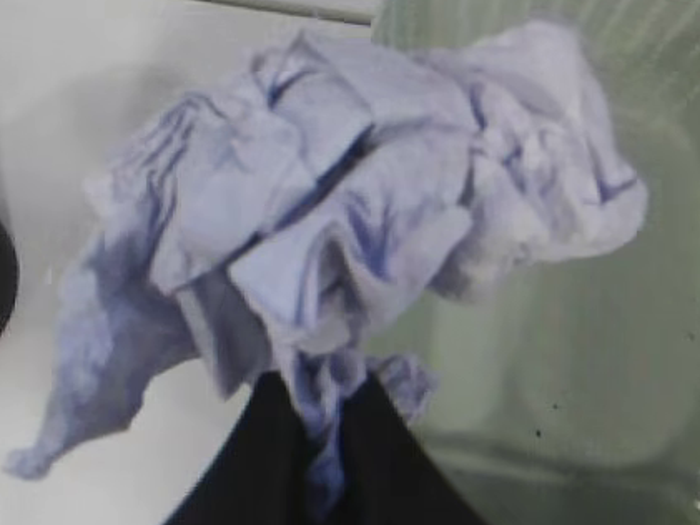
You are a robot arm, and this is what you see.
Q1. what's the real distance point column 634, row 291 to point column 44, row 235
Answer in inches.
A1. 8.9 inches

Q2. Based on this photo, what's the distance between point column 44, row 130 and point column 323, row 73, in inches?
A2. 9.3 inches

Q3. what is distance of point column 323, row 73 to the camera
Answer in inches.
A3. 4.8 inches

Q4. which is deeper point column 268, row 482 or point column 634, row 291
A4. Point column 634, row 291

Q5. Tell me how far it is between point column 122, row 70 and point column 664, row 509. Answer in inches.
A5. 10.4 inches

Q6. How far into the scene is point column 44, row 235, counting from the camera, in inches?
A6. 12.5 inches

